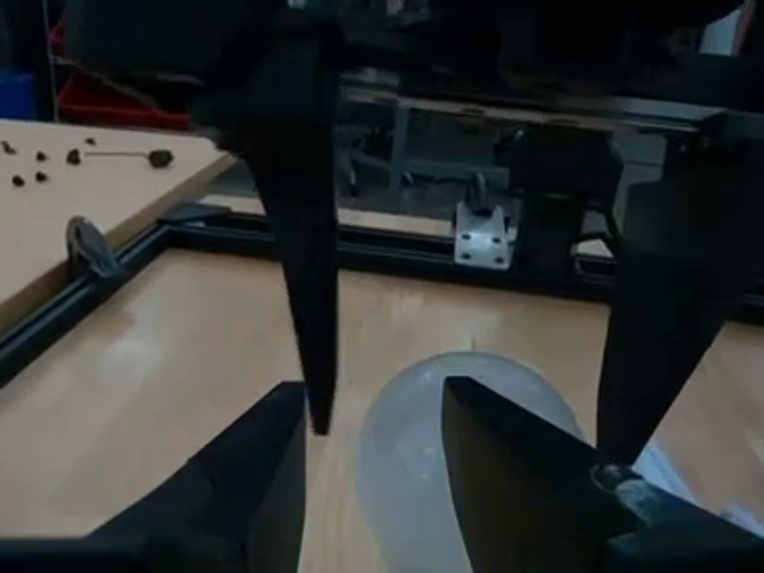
- hand move to the white lightbulb located at (405, 491): right: 10 mm, down: 44 mm, forward: 38 mm
